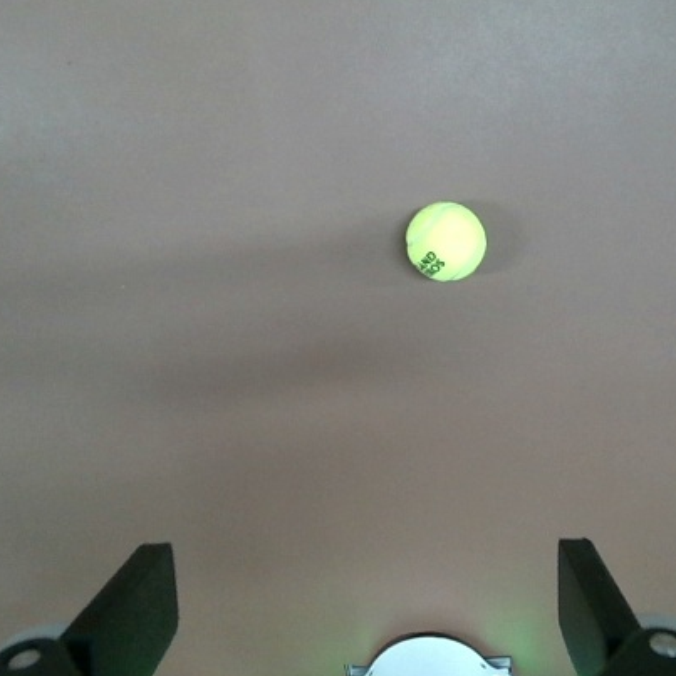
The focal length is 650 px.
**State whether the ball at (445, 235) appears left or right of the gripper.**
Confirmed: right.

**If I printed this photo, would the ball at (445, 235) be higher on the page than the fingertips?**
Yes.

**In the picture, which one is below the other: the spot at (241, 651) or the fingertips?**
The spot at (241, 651) appears below the fingertips in the picture.

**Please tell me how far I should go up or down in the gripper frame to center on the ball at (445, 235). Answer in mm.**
Shift 81 mm up.

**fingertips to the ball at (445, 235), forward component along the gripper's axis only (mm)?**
Still 381 mm.

